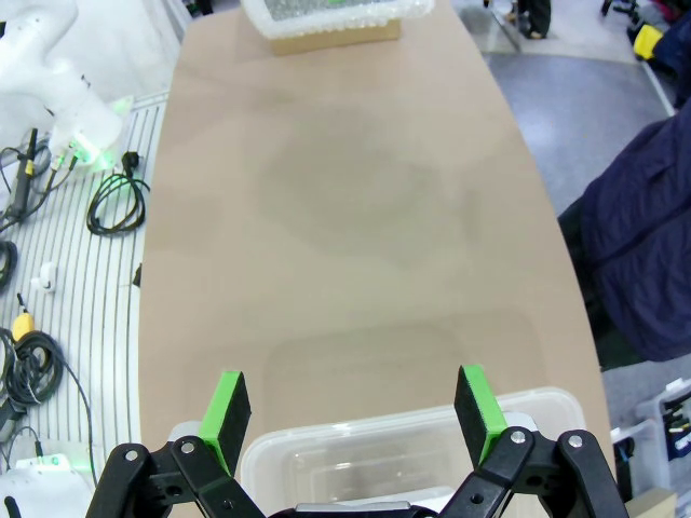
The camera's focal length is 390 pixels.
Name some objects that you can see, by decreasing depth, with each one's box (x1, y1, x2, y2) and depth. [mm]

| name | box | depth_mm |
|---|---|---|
| yellow cloth | [634, 25, 663, 60] | 1709 |
| clear plastic container | [611, 420, 670, 497] | 1021 |
| black soldering iron | [6, 128, 38, 220] | 712 |
| coiled black cable | [86, 174, 150, 235] | 711 |
| cardboard box | [270, 19, 401, 56] | 644 |
| yellow black tool | [12, 294, 36, 342] | 616 |
| coiled black cable | [0, 329, 97, 485] | 578 |
| clear plastic container | [240, 388, 585, 517] | 413 |

